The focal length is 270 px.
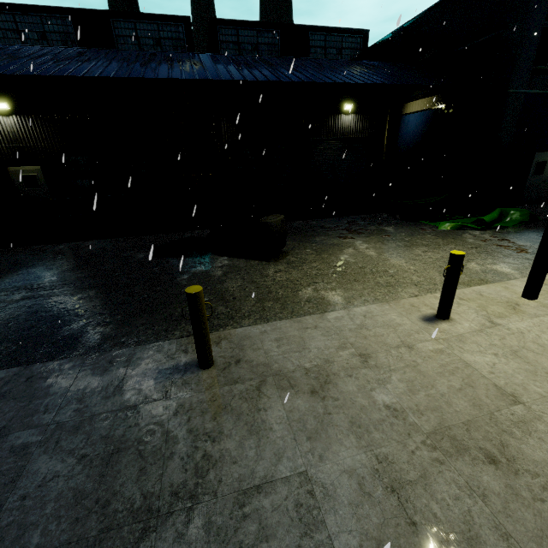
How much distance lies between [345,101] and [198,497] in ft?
67.6

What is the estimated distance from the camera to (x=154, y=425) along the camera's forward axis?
3.02 metres

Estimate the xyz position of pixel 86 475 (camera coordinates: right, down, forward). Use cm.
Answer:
(-176, 189, 256)

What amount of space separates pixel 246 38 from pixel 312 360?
843 inches

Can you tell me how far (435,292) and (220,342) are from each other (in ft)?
15.4

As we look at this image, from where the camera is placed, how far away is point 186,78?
1016 centimetres

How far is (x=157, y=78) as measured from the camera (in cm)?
979

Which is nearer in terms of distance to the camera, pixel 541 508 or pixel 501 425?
pixel 541 508

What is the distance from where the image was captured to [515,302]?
16.9 feet

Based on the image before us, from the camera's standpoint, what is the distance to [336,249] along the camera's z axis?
8906 mm

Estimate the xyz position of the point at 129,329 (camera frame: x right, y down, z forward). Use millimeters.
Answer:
(-2668, 1021, 5066)

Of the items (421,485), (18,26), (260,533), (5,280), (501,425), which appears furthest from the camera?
(18,26)

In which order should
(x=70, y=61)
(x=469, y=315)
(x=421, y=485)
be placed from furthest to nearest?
1. (x=70, y=61)
2. (x=469, y=315)
3. (x=421, y=485)

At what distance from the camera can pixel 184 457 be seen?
2.69m

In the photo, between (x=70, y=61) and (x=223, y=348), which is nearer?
(x=223, y=348)

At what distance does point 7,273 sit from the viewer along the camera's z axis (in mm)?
7980

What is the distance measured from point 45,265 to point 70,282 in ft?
7.66

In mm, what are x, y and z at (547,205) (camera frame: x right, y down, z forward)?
(14454, -3642, 14477)

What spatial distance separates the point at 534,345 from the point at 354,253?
4927mm

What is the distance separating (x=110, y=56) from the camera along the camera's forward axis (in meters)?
12.4

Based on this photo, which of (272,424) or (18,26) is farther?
(18,26)

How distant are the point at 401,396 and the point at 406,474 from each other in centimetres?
94

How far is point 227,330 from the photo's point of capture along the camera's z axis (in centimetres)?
493
